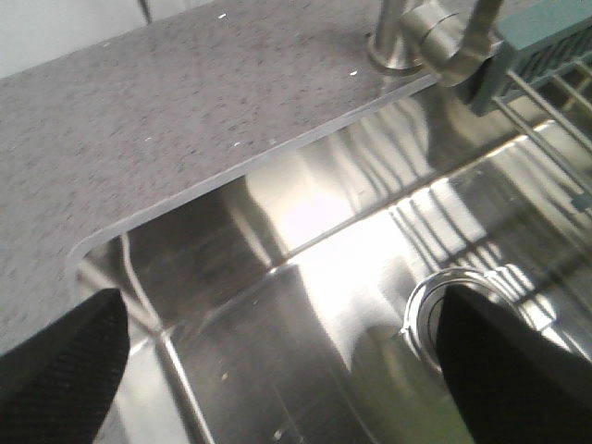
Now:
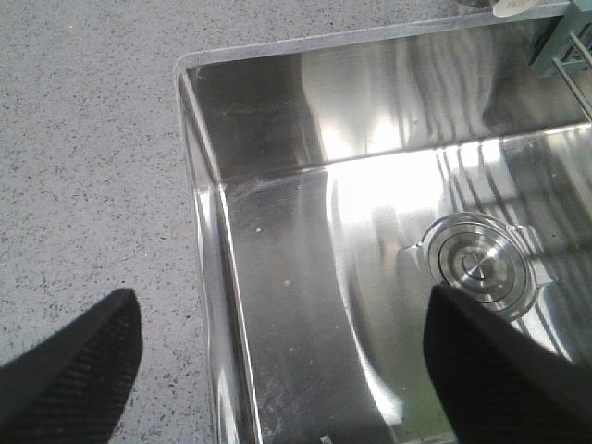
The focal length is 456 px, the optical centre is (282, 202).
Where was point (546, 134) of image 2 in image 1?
[489, 157]
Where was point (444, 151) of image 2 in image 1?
[397, 206]
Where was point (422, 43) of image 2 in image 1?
[354, 129]
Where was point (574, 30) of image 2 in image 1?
[513, 68]
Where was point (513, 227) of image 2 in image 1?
[493, 271]
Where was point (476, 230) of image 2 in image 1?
hidden
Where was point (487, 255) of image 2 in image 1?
hidden
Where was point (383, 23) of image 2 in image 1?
[311, 125]
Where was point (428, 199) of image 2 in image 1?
[399, 266]
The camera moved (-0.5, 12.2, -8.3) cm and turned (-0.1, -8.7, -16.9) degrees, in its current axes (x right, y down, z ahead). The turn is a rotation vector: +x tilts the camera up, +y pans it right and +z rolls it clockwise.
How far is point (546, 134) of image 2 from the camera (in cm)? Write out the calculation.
In image 1: (489, 157)
Lens distortion: small
With the camera's turn undone = (489, 157) rotated by (0.1, 8.7, 16.9) degrees = (583, 231)
Disparity in y = 231 − 134 = 97 px
Pixels from centre = 231 − 202 = 29 px
Depth = (focal length × move down − pixels from centre × move ahead) / disparity = (456 × 12.2 − 29 × (-8.3)) / 97 = (5563.2 − (-240.7)) / 97 = 5803.9 / 97 = 59.8 cm
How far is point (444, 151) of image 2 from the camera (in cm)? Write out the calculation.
In image 1: (397, 206)
Lens distortion: small
With the camera's turn undone = (397, 206) rotated by (0.1, 8.7, 16.9) degrees = (467, 251)
Disparity in y = 251 − 151 = 100 px
Pixels from centre = 251 − 202 = 49 px
Depth = (focal length × move down − pixels from centre × move ahead) / disparity = (456 × 12.2 − 49 × (-8.3)) / 100 = (5563.2 − (-406.7)) / 100 = 5969.9 / 100 = 59.7 cm
